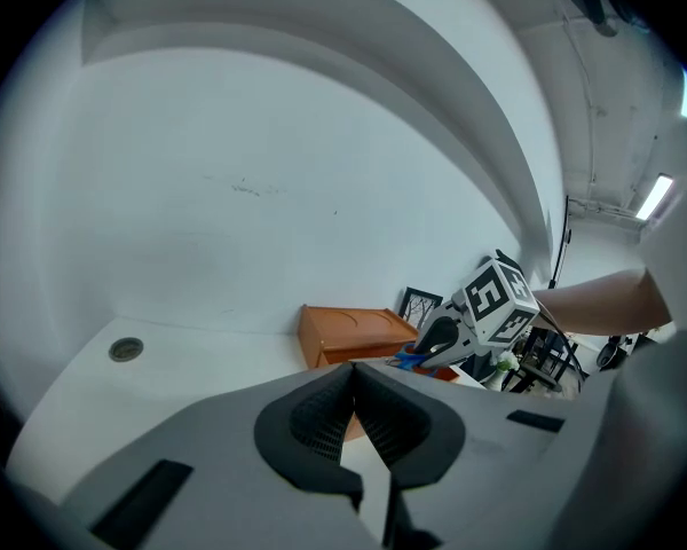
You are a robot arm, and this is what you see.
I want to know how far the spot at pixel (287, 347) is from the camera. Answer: 0.353 meters
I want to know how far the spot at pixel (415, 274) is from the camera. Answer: 0.515 meters
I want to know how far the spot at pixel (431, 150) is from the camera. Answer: 0.415 meters
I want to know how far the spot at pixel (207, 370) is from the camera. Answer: 0.229 meters
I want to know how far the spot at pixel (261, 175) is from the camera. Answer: 0.284 meters
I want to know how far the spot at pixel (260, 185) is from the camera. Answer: 0.288 meters
